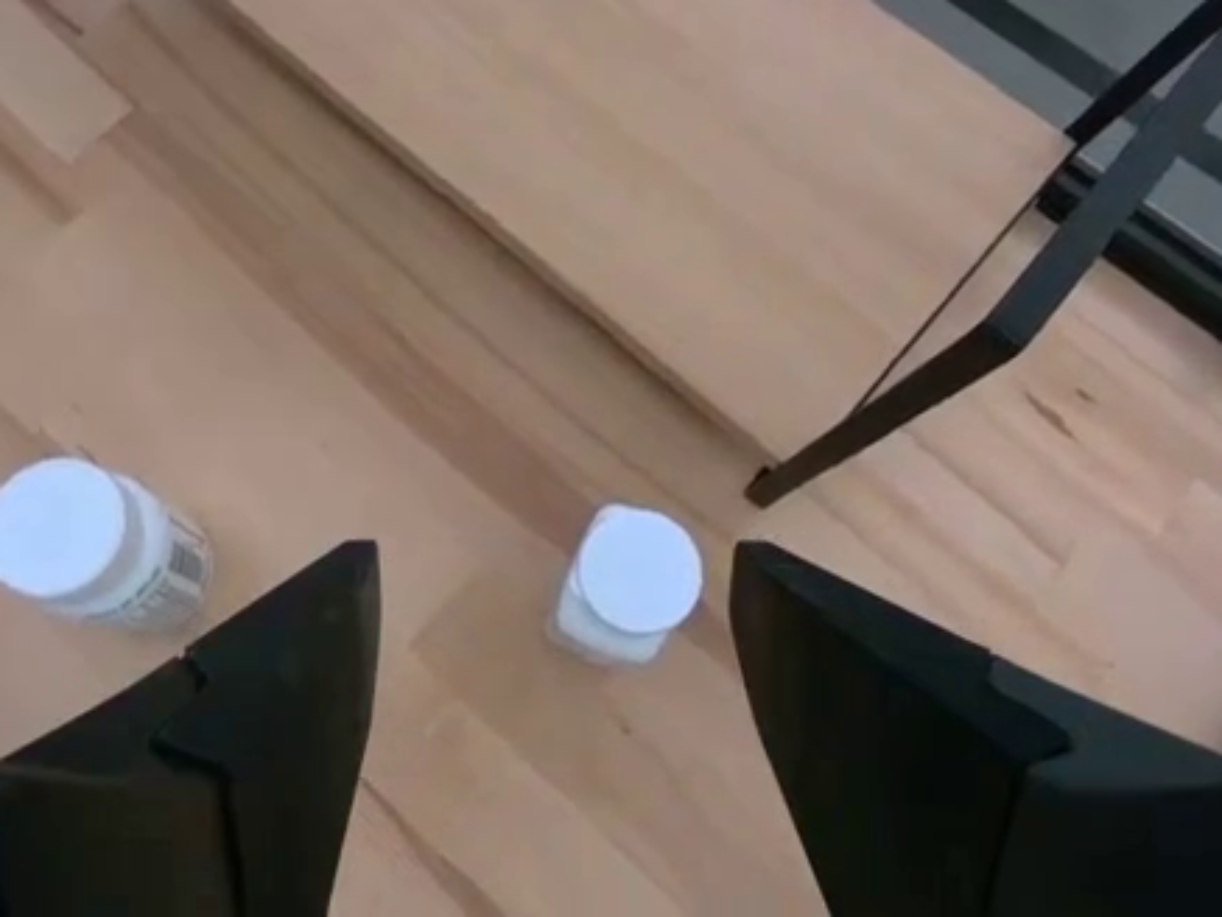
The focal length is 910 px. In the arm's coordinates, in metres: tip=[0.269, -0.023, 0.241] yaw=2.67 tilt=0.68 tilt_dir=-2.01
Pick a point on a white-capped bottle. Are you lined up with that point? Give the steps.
White-capped bottle: at (627, 582)
Where the gripper would land if lowered straight down: (521, 678)
Offset right in the image ≈ 0.032 m
Offset up in the image ≈ 0.025 m
Image right, in the arm's axes = (cos(yaw), sin(yaw)) = (cos(2.67), sin(2.67)) = (-0.891, 0.454)
Image up, in the arm's axes = (-sin(yaw), cos(yaw)) = (-0.454, -0.891)
Move = offset right × image right + offset up × image up = 0.032 × (-0.891, 0.454) + 0.025 × (-0.454, -0.891) = (-0.040, -0.008) m
Goal = tip + move = (0.269, -0.023) + (-0.040, -0.008) = (0.229, -0.031) m
Length of the move = √((-0.040)² + (-0.008)²) = 0.041 m
Lined up (within 0.02 m)? 0.041 ≥ 0.02, so no
